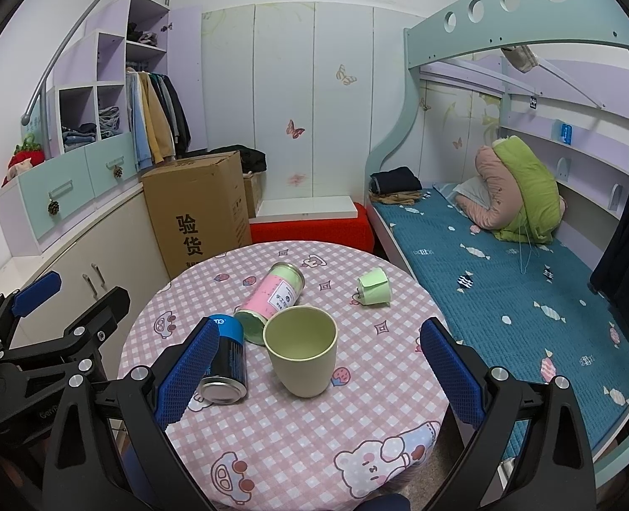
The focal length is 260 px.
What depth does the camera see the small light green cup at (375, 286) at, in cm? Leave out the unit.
41.5
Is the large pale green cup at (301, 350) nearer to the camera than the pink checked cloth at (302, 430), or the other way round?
pink checked cloth
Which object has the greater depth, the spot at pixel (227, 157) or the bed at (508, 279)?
spot at pixel (227, 157)
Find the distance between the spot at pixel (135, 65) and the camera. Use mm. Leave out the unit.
1010
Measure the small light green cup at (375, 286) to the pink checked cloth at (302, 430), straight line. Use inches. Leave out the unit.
9.9
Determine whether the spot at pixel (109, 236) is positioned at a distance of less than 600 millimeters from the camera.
No.
